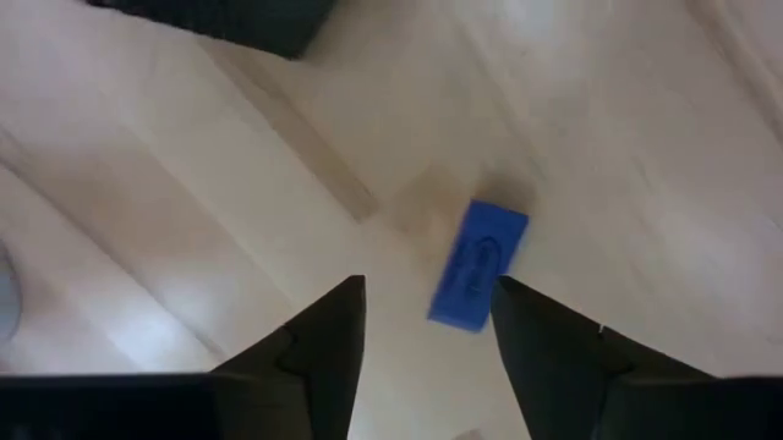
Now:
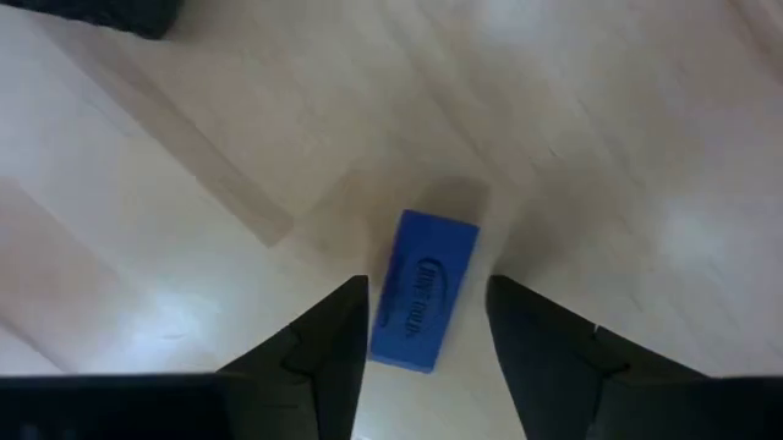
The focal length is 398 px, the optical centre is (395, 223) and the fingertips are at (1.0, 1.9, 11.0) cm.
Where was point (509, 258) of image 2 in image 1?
[550, 241]
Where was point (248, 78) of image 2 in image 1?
[361, 92]
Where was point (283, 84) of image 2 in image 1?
[387, 98]
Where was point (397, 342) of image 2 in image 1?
[460, 302]
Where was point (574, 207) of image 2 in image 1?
[602, 204]
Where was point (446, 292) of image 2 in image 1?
[499, 264]
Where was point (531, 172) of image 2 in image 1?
[572, 175]
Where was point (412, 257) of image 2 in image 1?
[475, 236]
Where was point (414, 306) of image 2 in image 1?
[473, 274]
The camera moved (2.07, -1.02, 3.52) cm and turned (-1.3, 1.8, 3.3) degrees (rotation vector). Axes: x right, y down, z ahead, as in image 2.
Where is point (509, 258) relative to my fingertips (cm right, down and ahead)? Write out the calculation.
Same point in image 1: (550, 241)
Lens distortion: small
With the camera's turn undone = (550, 241) rotated by (1.3, -1.8, -3.3) degrees = (536, 223)
Disparity in y = 223 - 258 = -35 px
Pixels from centre = 223 - 223 = 0 px
Depth = (focal length * move down - pixels from centre * move ahead) / disparity = (398 * (-1.02) - 0 * 3.52) / (-35) = (-405.96 - 0) / (-35) = -405.96 / (-35) = 11.6 cm
Right of the camera = (x - centre x) * depth / focal length = (509 - 395) * 11.6 / 398 = 3.3 cm
Down from the camera = (y - centre y) * depth / focal length = (258 - 223) * 11.6 / 398 = 1.0 cm
From the fingertips = (right, down, depth) - fingertips = (3.3, 1.0, 11.6) - (1.0, 1.9, 11.0) = (2.3, -0.9, 0.6) cm
Would the fingertips close on that exact spot? maybe
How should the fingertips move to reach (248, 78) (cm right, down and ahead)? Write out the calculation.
Same point in image 1: (361, 92)
Lens distortion: small
With the camera's turn undone = (361, 92) rotated by (1.3, -1.8, -3.3) degrees = (340, 84)
Disparity in x = 340 - 248 = 92 px
Pixels from centre = 340 - 395 = -55 px
Depth = (focal length * move right - pixels from centre * move ahead) / disparity = (398 * 2.07 - (-55) * 3.52) / 92 = (823.86 - (-193.6)) / 92 = 1017.46 / 92 = 11.1 cm
Right of the camera = (x - centre x) * depth / focal length = (248 - 395) * 11.1 / 398 = -4.1 cm
Down from the camera = (y - centre y) * depth / focal length = (78 - 223) * 11.1 / 398 = -4.0 cm
From the fingertips = (right, down, depth) - fingertips = (-4.1, -4.0, 11.1) - (1.0, 1.9, 11.0) = (-5.1, -5.9, 0.1) cm
Would the fingertips close on that exact spot? no
